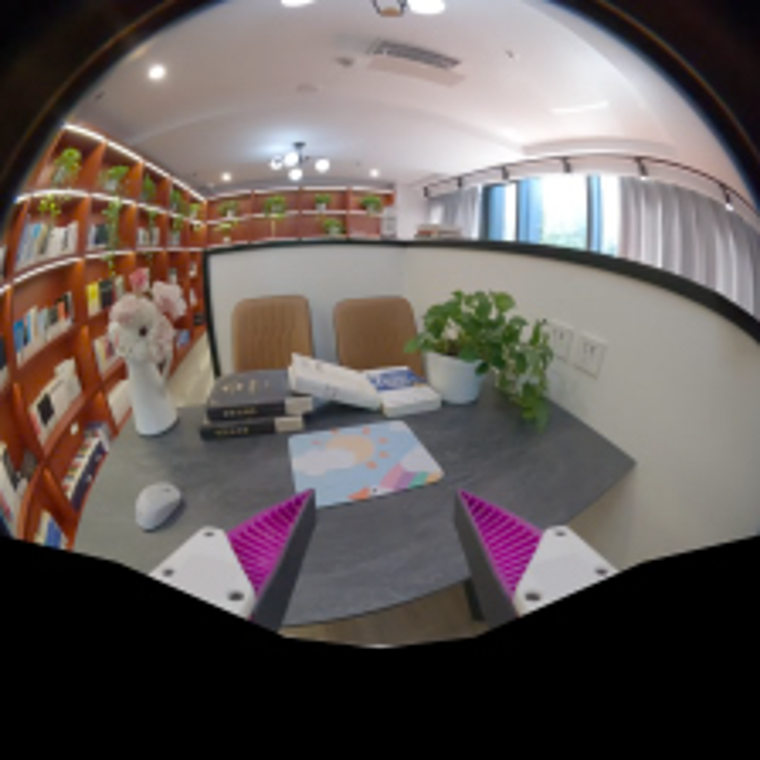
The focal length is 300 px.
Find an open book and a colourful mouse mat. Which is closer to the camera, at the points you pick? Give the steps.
Open book: at (364, 385), depth ~ 72.7 cm
Colourful mouse mat: at (364, 459), depth ~ 53.6 cm
Comparison: 53.6 < 72.7
Closer: colourful mouse mat
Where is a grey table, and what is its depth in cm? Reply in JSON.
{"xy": [510, 459], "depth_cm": 53.7}
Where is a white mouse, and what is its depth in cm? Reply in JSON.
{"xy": [157, 503], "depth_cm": 33.4}
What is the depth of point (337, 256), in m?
1.504
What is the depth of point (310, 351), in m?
1.495
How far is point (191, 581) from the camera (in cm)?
6.0
